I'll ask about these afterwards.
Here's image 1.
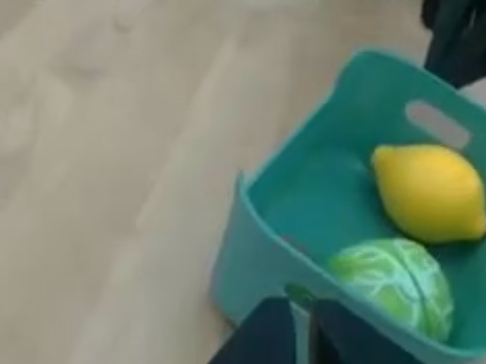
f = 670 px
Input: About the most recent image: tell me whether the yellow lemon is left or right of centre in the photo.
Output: right
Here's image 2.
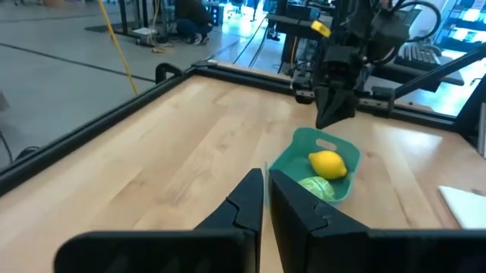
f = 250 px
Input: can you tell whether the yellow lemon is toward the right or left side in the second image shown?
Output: right
